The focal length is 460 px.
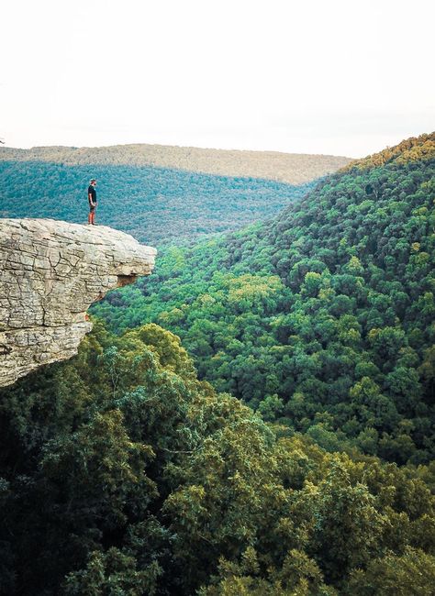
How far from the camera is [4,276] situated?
934 cm

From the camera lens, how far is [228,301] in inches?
2090

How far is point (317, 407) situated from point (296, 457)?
758 inches

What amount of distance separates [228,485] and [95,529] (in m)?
3.82

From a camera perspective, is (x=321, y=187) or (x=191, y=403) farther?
(x=321, y=187)

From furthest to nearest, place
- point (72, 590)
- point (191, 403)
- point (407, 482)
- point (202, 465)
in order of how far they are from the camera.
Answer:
point (191, 403) → point (407, 482) → point (202, 465) → point (72, 590)

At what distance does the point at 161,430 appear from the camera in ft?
51.8

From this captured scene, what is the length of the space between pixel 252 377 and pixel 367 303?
44.8 feet

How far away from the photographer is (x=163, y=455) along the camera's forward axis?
15.1m

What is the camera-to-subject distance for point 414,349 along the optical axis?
125ft

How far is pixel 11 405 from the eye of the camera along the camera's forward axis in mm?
14016

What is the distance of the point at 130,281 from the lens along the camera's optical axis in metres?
12.7

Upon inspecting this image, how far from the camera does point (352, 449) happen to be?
2738cm

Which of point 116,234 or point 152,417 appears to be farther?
point 152,417

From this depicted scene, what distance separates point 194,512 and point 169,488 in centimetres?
415

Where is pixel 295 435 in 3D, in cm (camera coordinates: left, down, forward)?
(-489, 865, 2886)

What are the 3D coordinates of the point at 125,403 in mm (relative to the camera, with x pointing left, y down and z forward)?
(3107, 3570, 15414)

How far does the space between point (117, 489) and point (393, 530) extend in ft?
23.7

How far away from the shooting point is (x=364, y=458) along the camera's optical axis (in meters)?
24.5

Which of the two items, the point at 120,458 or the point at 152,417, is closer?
the point at 120,458

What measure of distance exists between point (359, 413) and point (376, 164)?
36113 millimetres

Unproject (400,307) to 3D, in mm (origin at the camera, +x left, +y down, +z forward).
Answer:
(-16692, 879, 41719)

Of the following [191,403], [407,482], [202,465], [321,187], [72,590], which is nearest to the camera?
[72,590]
